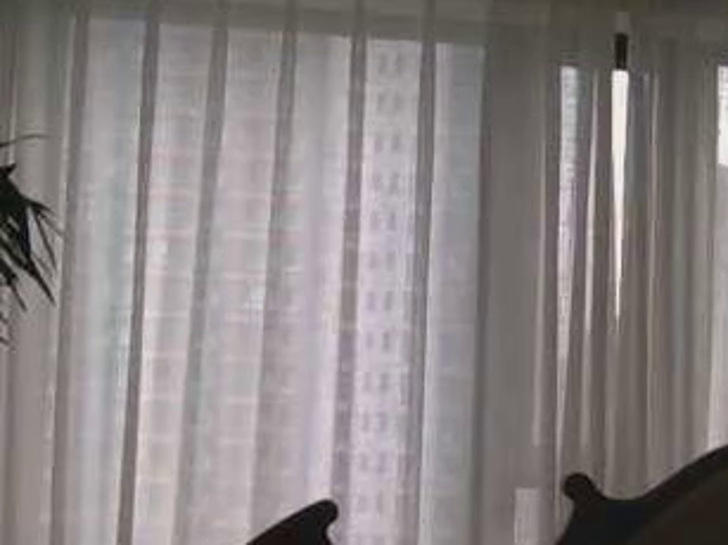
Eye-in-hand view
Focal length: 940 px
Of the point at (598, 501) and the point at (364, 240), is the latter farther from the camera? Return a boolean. true
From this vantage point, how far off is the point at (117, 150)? 2.65 meters
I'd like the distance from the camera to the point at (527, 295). 2.63 meters
